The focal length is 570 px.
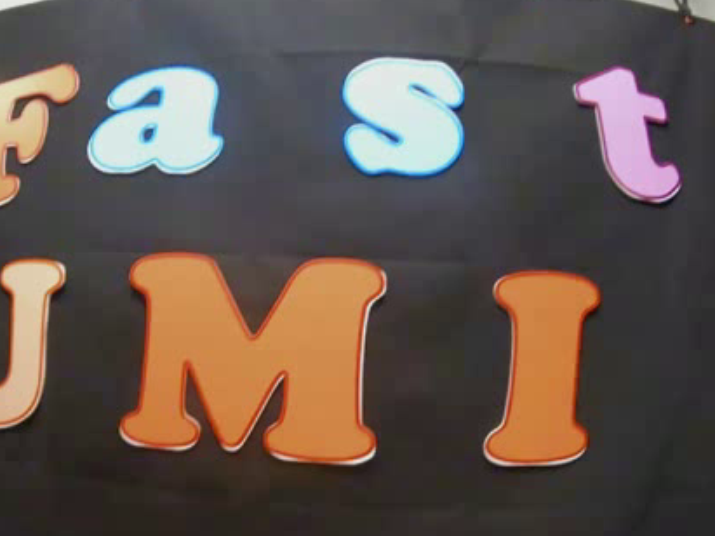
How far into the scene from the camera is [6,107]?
3.261 ft

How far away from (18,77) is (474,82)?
0.927 metres

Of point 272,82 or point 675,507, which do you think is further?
point 272,82

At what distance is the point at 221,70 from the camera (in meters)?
0.969

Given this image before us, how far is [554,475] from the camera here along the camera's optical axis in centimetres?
75.0

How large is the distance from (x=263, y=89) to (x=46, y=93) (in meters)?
0.468

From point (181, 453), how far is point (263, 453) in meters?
0.124

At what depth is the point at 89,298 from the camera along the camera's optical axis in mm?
838

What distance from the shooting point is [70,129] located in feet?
3.134

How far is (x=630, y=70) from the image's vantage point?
3.151ft

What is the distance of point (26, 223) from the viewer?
2.935 feet

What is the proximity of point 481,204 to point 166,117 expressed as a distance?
1.837 ft

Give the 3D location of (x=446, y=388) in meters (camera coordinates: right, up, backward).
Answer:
(0.129, -0.192, -0.785)

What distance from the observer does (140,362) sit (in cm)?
80.3

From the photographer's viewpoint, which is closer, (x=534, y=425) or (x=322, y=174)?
(x=534, y=425)

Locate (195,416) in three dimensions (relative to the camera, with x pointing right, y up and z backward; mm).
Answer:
(-232, -247, -779)

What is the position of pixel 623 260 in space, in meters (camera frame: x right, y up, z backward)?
(0.426, 0.025, -0.845)

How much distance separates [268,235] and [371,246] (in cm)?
15.5

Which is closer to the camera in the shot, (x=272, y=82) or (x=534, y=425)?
(x=534, y=425)

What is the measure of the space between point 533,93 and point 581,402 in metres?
0.592

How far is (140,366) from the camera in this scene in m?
0.801
